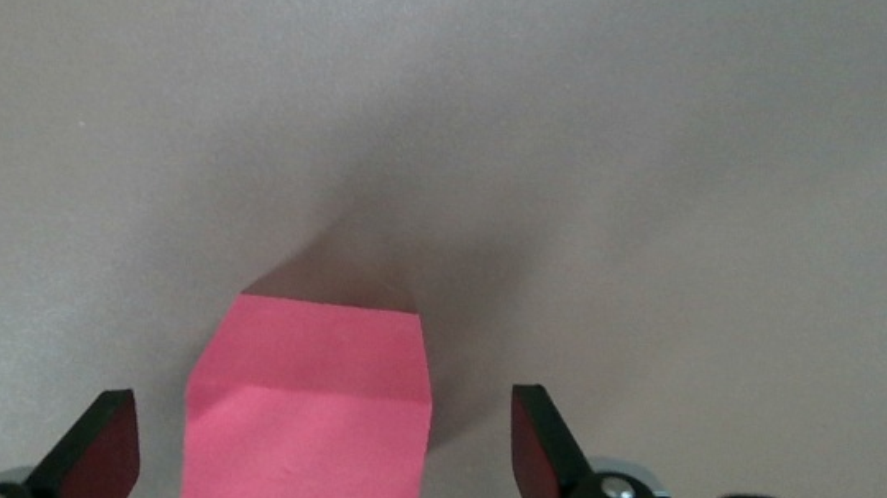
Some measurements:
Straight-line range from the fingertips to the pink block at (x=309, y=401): 0.4 inches.
